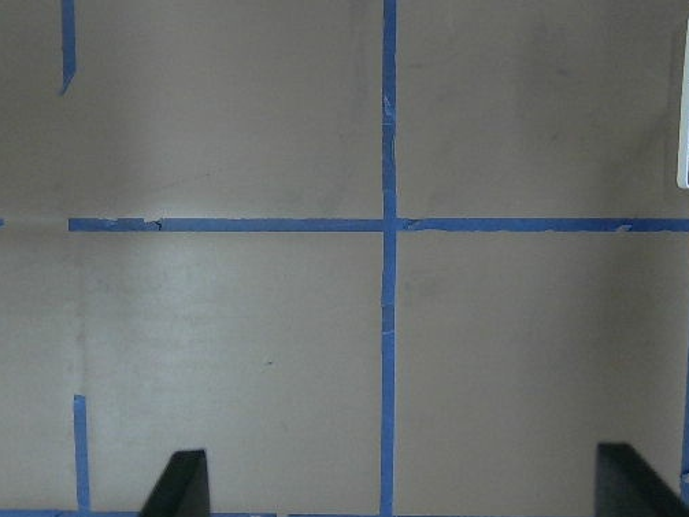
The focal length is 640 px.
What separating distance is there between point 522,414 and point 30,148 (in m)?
0.438

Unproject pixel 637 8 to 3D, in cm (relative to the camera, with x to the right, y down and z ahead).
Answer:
(21.8, -18.6, 46.4)

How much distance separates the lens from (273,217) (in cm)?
49.4

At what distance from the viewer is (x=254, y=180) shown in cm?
49.1

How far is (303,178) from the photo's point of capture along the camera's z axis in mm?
490

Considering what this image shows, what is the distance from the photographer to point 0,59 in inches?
19.06

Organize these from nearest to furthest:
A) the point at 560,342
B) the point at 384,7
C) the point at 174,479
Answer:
the point at 174,479 → the point at 384,7 → the point at 560,342

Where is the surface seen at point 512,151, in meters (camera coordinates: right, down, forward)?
(0.128, -0.082, 0.482)

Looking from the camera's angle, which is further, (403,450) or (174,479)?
(403,450)

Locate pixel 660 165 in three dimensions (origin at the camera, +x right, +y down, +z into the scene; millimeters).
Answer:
(241, -71, 480)

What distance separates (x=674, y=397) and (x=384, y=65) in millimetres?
344

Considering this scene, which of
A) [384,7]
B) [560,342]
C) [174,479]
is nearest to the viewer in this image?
[174,479]

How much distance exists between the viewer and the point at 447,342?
1.651ft

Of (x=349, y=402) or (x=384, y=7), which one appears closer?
(x=384, y=7)

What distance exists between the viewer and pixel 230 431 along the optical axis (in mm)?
519

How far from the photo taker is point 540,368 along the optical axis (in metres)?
0.504

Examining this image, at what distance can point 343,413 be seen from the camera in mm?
514

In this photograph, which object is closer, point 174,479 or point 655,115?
point 174,479

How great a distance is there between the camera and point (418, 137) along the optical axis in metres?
0.483

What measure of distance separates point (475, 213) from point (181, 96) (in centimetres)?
24.3

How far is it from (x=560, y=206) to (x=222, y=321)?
278mm

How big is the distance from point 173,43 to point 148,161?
3.61 inches

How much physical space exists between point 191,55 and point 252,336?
0.729 ft
